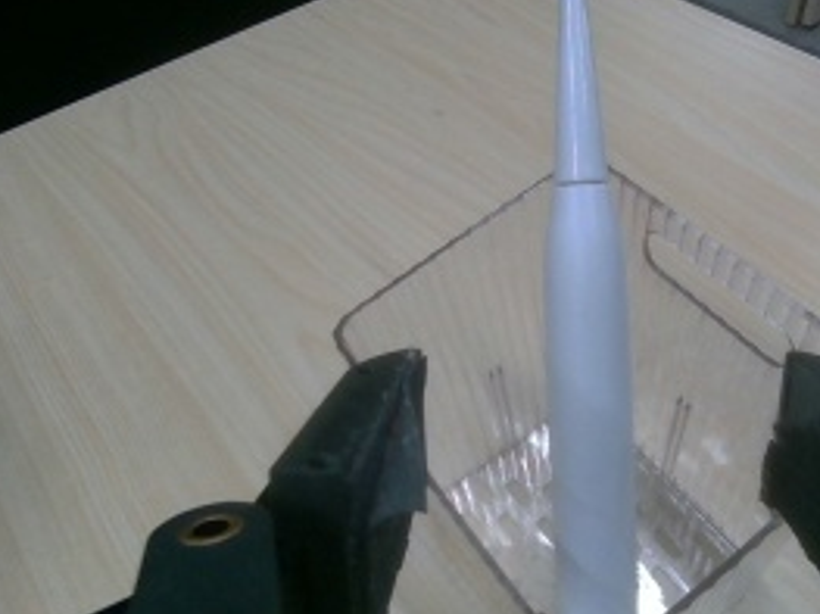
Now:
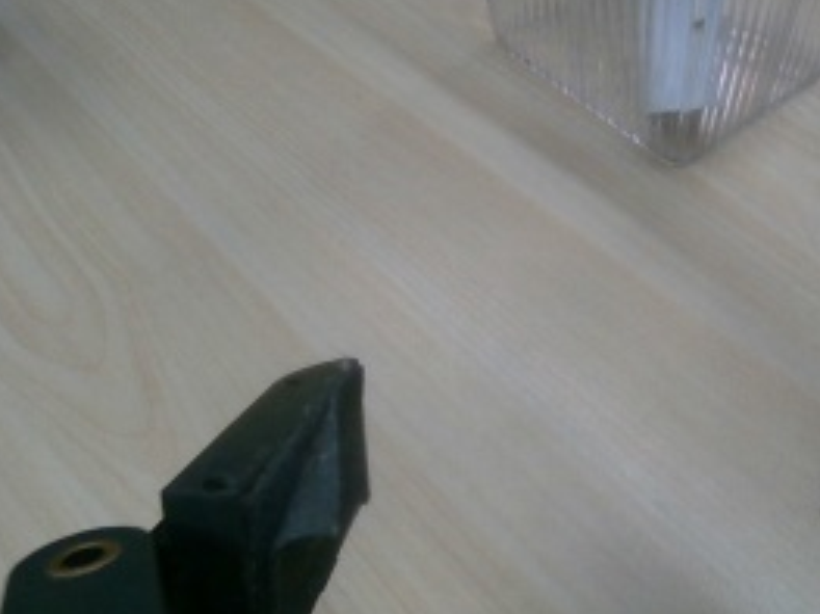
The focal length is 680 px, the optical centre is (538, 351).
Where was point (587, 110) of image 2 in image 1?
out of view
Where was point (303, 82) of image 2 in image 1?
hidden
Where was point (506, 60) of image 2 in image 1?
[438, 535]
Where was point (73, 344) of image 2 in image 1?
out of view
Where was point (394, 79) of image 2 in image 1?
hidden
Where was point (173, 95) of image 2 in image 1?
[111, 546]
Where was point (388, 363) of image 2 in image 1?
out of view
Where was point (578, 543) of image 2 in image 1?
out of view
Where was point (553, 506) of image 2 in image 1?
out of view
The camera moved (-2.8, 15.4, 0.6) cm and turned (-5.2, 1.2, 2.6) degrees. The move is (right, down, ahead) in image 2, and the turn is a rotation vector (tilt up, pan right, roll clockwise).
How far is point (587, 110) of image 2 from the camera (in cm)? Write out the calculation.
Same point in image 1: out of view, so can't triangulate
Depth by eye ≈ 23.3 cm
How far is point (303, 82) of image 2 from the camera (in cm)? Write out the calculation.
Same point in image 1: hidden, so can't triangulate
Depth by eye ≈ 25.1 cm
